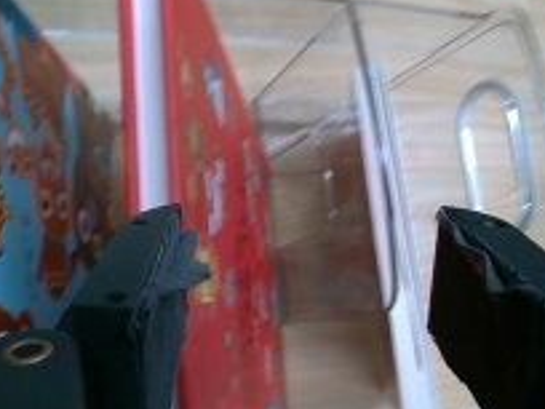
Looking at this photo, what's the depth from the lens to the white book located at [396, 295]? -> 25.3 centimetres
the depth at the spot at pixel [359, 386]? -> 37.3 centimetres
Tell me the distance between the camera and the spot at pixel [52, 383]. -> 6.2 centimetres
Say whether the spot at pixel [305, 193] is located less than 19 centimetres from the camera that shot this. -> no
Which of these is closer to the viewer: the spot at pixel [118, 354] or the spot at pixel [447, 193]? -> the spot at pixel [118, 354]
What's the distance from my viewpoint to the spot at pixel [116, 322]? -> 7.0 centimetres
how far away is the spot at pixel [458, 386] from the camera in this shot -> 40.2 centimetres
